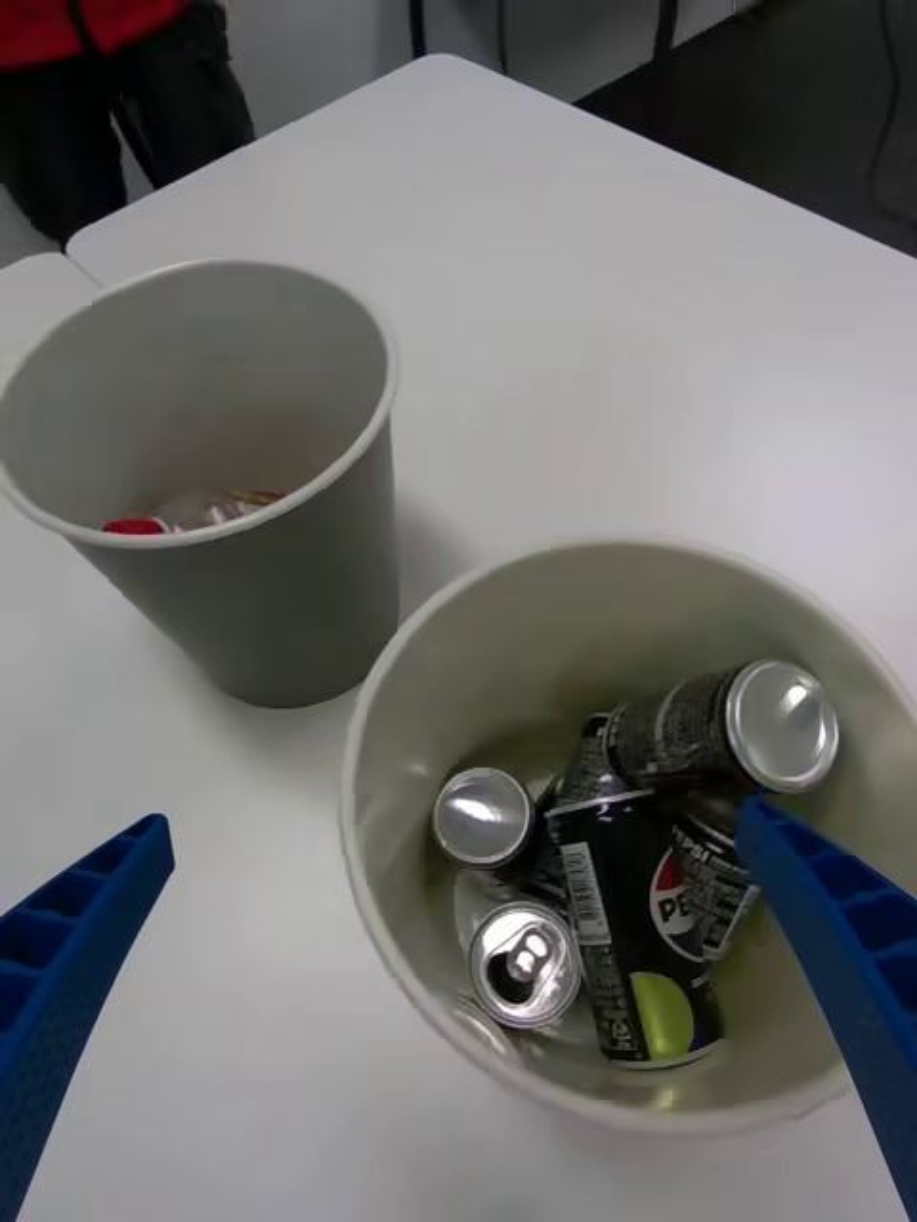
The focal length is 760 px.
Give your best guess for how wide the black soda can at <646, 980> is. 1.9in
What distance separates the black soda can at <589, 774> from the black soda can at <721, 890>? 2.8in
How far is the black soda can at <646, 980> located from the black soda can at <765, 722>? 4.5in
